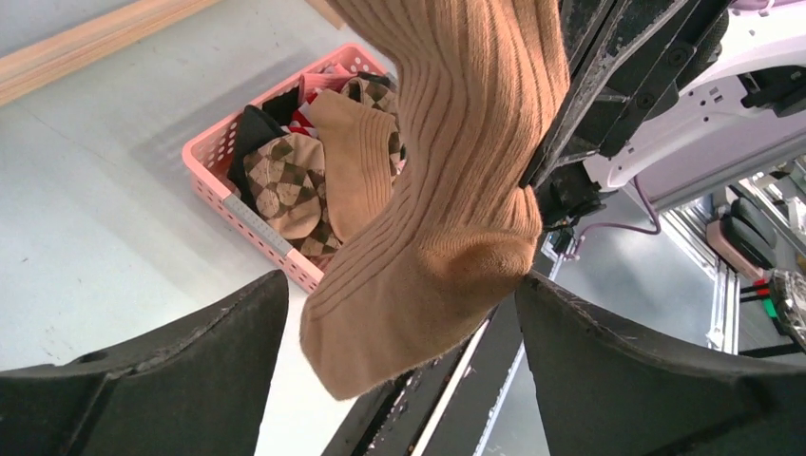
Sideways, where's the pink basket at pixel <208, 149> compared to the fingertips (inches)? A rough figure will do. Reply in plain English. Answer: Lining my fingers up with the pink basket at pixel <208, 149> takes a sideways move of 8 inches to the left.
Report the distance the pink basket at pixel <208, 149> lies ahead of the fingertips along the gripper's heading. (in inches) A rough figure will do. Reply in plain English. Answer: The forward offset of the pink basket at pixel <208, 149> from the gripper's fingertips along the approach axis is 10 inches.
